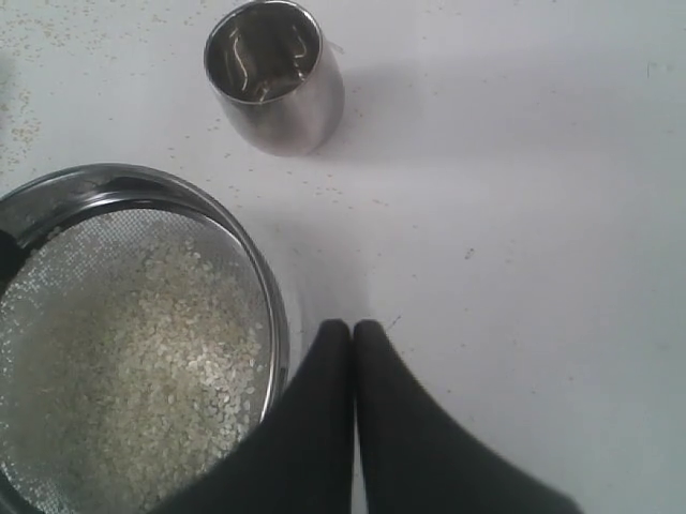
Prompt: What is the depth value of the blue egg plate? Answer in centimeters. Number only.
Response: not in this picture

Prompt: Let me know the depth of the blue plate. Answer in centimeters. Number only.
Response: blue plate not found

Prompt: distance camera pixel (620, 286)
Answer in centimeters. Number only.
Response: 28.2

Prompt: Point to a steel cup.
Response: (273, 75)

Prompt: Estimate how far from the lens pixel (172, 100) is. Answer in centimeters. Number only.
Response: 36.2

